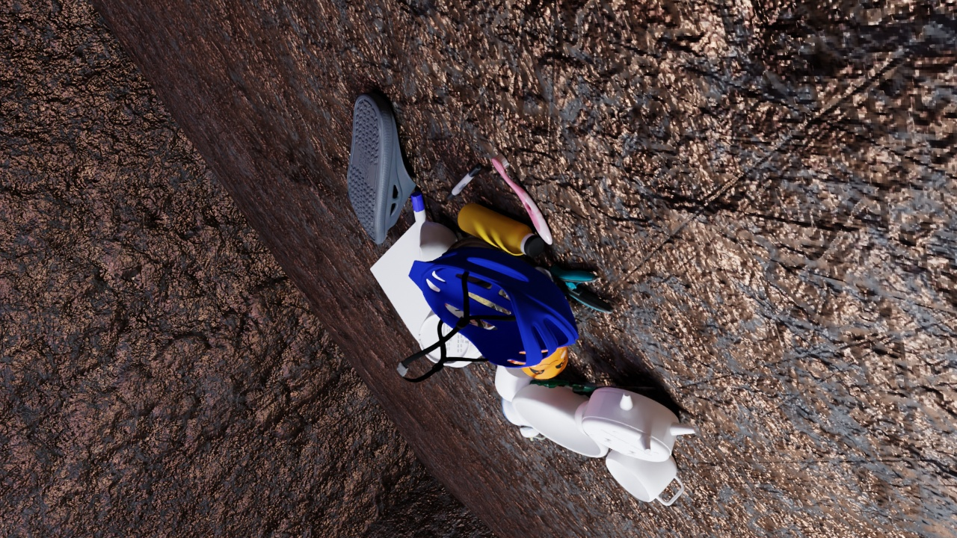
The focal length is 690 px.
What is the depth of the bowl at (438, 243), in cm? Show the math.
Edges: (428, 221), (428, 261)
Physical size across the view ≈ 6.6 cm
Size in pixels = 261 − 221 = 40 px
Distance from the camera = focal length × physical size / size in pixels = 690 × 6.6 / 40 = 113.8 cm
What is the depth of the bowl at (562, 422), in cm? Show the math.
Edges: (512, 400), (608, 448)
Physical size across the view ≈ 18.0 cm
Size in pixels = √((608 − 512)² + (448 − 400)²) = 107 px
Distance from the camera = focal length × physical size / size in pixels = 690 × 18.0 / 107 = 116.1 cm
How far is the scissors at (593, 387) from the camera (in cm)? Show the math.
Edges: (531, 380), (654, 390)
Physical size across the view ≈ 18.2 cm
Size in pixels = √((654 − 531)² + (390 − 380)²) = 123 px
Distance from the camera = focal length × physical size / size in pixels = 690 × 18.2 / 123 = 102.1 cm
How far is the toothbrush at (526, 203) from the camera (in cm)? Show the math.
Edges: (495, 156), (552, 242)
Physical size across the view ≈ 12.9 cm
Size in pixels = √((552 − 495)² + (242 − 156)²) = 103 px
Distance from the camera = focal length × physical size / size in pixels = 690 × 12.9 / 103 = 86.4 cm
